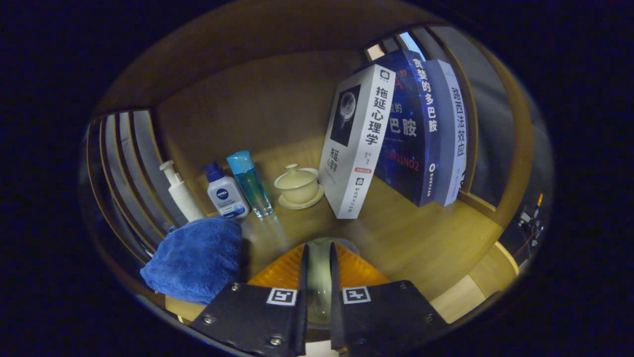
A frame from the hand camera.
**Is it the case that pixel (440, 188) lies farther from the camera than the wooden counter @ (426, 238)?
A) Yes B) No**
A)

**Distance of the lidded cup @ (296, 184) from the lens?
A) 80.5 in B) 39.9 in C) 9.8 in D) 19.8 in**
C)

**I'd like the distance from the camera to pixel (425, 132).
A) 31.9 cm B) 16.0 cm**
B)

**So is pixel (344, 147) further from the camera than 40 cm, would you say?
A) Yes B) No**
B)

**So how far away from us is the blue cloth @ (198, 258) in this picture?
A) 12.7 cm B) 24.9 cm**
A)

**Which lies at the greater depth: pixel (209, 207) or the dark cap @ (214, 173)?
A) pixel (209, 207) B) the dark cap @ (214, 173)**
A)

